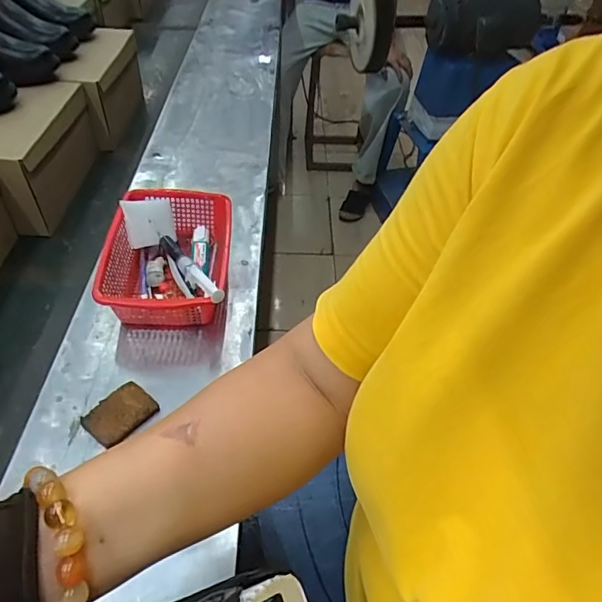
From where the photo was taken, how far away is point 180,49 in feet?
4.52

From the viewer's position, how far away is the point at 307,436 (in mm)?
291

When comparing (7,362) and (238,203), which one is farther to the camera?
(238,203)

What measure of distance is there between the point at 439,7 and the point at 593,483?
1.60 metres

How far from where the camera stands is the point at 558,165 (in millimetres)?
199

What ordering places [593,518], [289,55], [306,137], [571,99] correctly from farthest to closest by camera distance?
[306,137], [289,55], [571,99], [593,518]

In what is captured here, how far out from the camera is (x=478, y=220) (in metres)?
0.21

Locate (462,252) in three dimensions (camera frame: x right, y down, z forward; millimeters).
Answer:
(73, -22, 216)

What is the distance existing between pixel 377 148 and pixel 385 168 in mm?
247

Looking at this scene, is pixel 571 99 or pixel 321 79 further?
pixel 321 79

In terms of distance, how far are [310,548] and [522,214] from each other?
403 millimetres

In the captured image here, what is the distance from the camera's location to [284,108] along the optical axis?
200.4 cm

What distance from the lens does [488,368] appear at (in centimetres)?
20.2

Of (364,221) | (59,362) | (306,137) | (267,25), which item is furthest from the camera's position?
(306,137)

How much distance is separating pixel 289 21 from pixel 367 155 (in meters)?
0.63

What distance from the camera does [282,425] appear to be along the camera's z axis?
0.28 meters

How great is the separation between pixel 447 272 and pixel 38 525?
0.689 ft

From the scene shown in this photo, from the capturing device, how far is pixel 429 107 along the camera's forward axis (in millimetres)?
1560

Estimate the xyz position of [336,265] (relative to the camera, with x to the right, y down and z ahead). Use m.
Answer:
(0.140, -0.137, 1.854)

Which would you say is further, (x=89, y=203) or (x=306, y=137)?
(x=306, y=137)

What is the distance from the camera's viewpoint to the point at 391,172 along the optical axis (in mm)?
2194

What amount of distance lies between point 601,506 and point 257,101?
3.558 feet

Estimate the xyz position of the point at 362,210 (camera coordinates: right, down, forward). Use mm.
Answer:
(271, -401, 2105)
